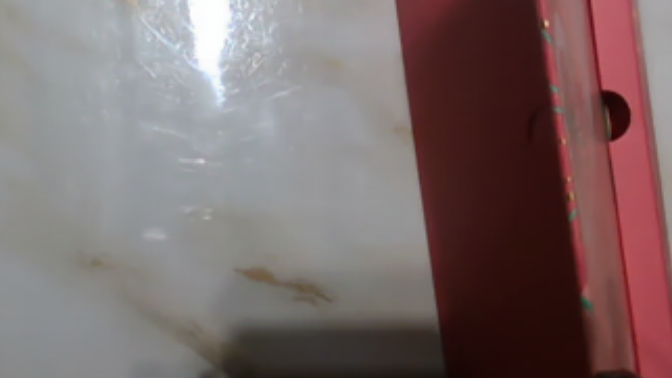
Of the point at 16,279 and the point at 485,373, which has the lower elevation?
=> The point at 16,279 is lower.
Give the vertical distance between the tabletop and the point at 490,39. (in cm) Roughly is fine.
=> It's 6 centimeters up.
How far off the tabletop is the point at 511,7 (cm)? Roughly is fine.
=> It's 8 centimeters up.
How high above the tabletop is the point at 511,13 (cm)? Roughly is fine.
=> It's 8 centimeters up.
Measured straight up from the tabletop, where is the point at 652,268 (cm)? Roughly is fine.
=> It's 3 centimeters up.
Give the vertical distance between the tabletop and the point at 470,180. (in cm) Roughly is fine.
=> Its height is 3 centimeters.
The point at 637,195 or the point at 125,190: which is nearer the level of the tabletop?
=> It's the point at 125,190.
